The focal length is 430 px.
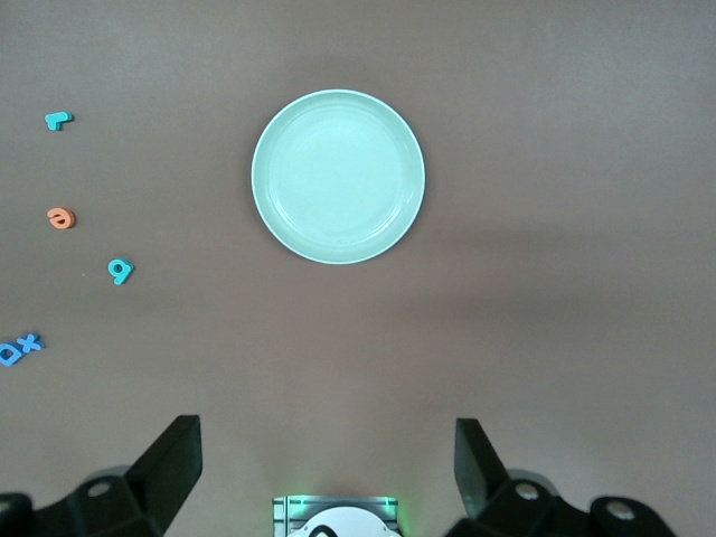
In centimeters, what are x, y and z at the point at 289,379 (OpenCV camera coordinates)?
(-10.0, 15.3, 60.6)

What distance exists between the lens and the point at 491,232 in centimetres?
54.7

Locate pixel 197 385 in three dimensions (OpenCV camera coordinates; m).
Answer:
(-0.229, 0.161, 0.604)

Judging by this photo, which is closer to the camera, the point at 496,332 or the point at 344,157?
the point at 344,157

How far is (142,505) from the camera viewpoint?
0.368 feet

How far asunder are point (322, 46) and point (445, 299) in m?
0.339

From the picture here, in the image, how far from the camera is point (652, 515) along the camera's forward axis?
9.6 cm

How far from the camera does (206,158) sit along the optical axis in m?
0.507

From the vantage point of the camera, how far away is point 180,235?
53.6cm

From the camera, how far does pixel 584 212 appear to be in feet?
1.781

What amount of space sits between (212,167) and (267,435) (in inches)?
15.27

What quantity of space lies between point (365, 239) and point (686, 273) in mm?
435

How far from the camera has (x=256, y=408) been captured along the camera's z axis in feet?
2.031

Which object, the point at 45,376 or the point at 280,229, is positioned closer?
the point at 280,229

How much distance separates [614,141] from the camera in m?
0.517

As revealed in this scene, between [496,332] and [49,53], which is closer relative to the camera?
[49,53]

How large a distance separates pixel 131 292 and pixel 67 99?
236 millimetres

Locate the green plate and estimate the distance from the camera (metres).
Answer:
[338,177], 0.514 metres
